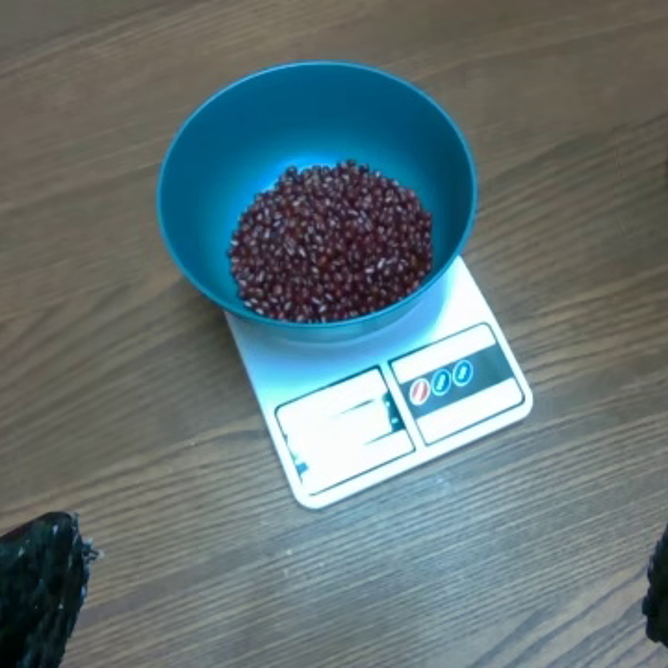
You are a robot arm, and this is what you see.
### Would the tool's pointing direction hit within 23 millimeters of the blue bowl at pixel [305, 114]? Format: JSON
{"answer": false}

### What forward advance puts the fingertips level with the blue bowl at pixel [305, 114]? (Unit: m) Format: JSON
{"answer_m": 0.320}

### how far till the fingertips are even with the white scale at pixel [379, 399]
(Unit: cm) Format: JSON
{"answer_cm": 23.2}

